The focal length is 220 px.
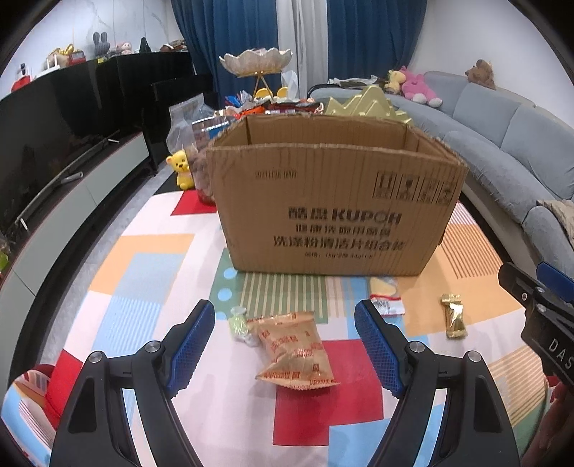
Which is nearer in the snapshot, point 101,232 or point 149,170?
point 101,232

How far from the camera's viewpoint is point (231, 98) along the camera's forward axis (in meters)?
0.74

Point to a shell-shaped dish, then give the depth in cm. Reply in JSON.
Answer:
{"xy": [257, 59], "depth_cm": 38.1}

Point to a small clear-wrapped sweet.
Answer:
(239, 323)

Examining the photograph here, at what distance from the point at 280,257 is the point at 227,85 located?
2563 mm

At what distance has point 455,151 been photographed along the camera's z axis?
0.81 m

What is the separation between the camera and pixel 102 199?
0.96 m

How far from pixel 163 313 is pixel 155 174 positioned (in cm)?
169.6

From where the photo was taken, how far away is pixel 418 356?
0.211 feet

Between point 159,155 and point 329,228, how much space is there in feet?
6.70

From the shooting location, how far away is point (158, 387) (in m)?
0.05

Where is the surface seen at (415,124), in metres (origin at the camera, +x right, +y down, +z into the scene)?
(0.914, -0.835, 1.176)

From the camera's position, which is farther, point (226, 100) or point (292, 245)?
point (226, 100)

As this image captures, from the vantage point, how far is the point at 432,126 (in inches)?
38.97

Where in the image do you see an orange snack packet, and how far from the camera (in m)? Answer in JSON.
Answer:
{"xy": [296, 350], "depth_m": 0.156}

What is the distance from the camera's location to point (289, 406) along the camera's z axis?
0.503 ft

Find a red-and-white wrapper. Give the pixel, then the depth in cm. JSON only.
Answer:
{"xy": [387, 305], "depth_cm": 20.6}

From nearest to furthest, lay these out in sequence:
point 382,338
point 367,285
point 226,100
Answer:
point 382,338
point 367,285
point 226,100

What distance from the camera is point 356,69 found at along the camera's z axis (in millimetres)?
1824

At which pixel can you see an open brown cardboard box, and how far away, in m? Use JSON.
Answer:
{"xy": [334, 201], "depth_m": 0.177}

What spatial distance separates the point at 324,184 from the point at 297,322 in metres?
0.12

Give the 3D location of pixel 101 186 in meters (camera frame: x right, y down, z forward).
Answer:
(-1.082, -0.338, 0.938)
